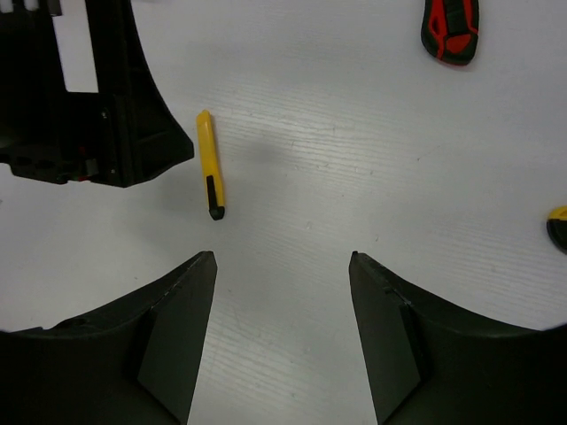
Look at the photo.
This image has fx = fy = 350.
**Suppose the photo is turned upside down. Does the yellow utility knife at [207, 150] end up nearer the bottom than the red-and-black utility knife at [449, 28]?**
no

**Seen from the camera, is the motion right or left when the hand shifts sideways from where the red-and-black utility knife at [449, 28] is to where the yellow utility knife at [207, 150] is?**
left

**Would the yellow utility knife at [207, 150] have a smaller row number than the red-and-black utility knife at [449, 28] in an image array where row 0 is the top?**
no

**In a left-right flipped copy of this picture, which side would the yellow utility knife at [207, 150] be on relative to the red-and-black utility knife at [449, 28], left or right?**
right

